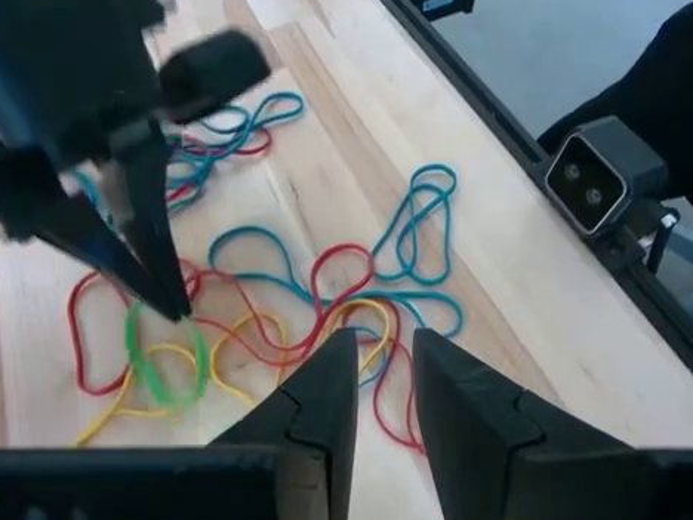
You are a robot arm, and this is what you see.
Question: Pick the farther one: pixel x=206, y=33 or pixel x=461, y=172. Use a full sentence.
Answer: For pixel x=206, y=33 versus pixel x=461, y=172, the deeper object is pixel x=206, y=33.

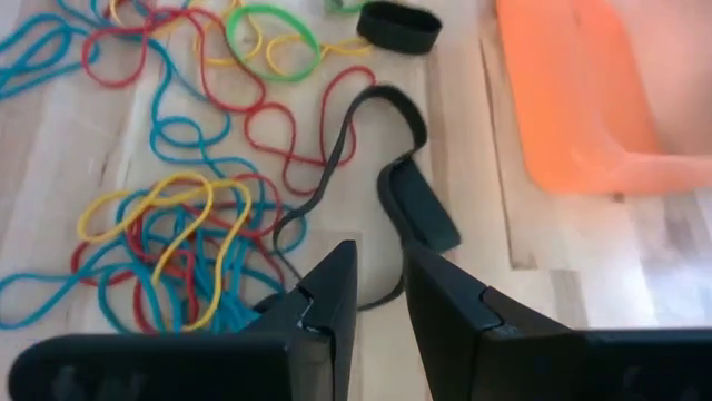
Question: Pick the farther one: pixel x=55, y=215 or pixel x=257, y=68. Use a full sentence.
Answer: For pixel x=55, y=215 versus pixel x=257, y=68, the deeper object is pixel x=257, y=68.

